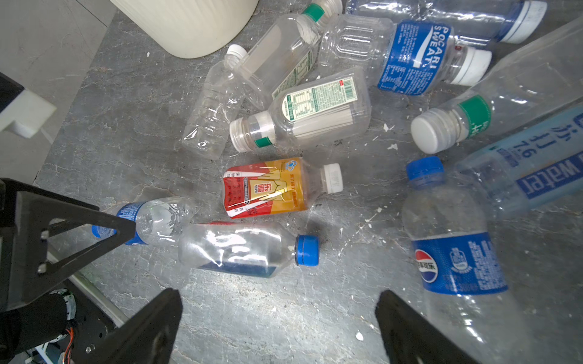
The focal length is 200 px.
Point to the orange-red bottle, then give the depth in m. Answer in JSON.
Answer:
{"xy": [264, 188], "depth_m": 0.216}

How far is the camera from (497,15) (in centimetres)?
19.7

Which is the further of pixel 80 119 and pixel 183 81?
pixel 80 119

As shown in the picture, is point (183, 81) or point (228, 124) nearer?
point (228, 124)

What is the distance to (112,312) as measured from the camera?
31.1 cm

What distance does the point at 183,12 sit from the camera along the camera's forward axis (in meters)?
0.272

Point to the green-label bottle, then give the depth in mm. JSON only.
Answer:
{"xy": [302, 116], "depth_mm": 216}

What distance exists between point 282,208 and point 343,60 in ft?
0.550

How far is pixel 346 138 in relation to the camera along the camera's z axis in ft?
0.851

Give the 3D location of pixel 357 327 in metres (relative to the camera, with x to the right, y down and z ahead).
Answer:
(0.086, 0.149, 0.223)

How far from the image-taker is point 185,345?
272 millimetres

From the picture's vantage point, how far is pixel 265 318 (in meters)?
0.250

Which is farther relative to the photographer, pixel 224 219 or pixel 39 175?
pixel 39 175

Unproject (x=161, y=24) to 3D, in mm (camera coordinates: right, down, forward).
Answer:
(-165, -208, 286)

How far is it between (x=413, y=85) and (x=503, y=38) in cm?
9.6

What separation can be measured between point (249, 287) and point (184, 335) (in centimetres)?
11.3

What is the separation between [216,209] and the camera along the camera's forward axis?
29.4cm

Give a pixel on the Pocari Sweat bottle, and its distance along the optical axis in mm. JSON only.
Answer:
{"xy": [410, 56], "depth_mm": 198}

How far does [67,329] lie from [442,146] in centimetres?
55.4

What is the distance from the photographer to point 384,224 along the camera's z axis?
9.14 inches
